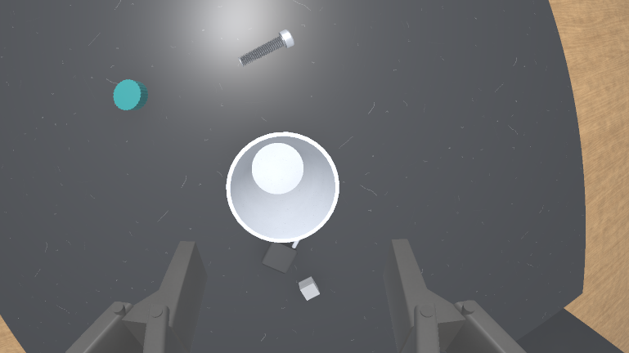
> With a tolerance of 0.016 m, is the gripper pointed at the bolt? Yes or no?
No.
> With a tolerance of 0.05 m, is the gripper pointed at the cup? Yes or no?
No.
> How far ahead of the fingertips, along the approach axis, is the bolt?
0.245 m.
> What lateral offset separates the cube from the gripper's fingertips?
Right 0.006 m.
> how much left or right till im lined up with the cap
Left 0.168 m.
